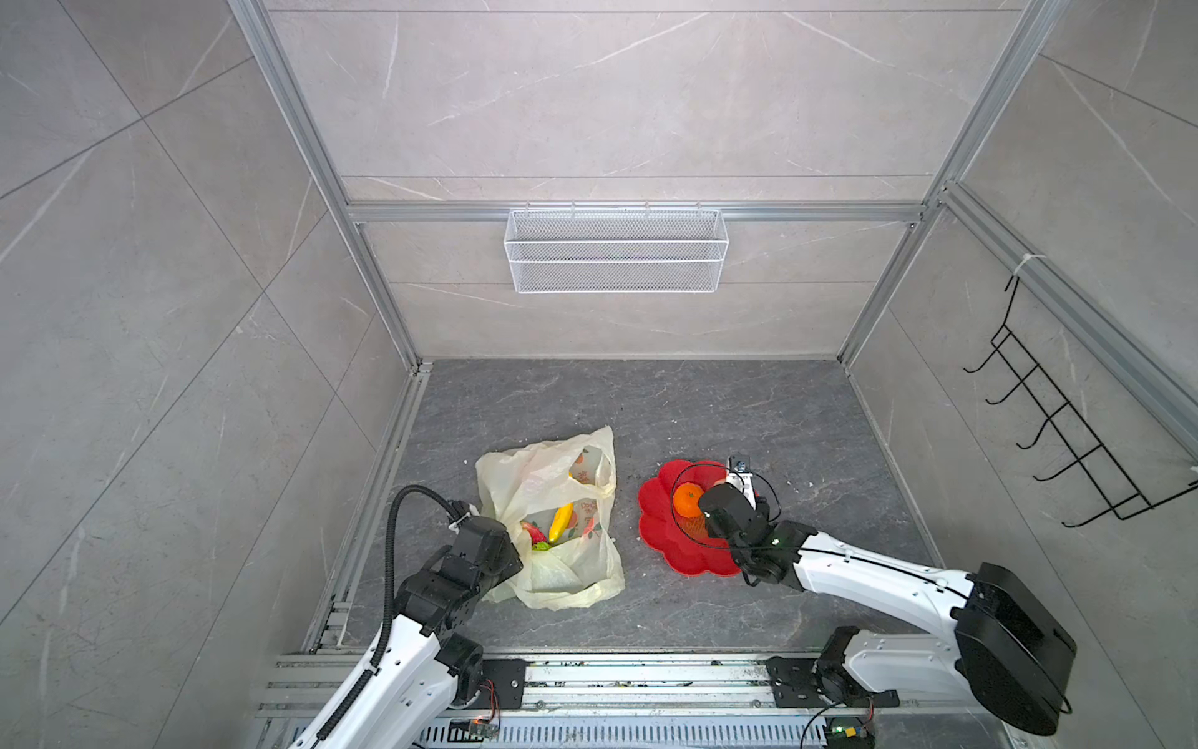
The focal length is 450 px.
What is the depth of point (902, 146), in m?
0.86
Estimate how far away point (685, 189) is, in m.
0.91
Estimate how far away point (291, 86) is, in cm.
75.6
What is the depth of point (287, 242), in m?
0.80
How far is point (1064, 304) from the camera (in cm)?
65.5
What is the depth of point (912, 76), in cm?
77.0
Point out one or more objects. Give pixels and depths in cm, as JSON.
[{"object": "white wire mesh basket", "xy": [544, 257], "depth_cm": 95.2}, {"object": "black wire hook rack", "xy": [1127, 502], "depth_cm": 58.9}, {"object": "red fake fruit", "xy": [536, 536], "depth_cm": 89.2}]
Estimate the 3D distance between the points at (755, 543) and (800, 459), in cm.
45.6
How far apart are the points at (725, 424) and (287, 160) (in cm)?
101.7
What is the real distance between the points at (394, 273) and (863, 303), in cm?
113.8
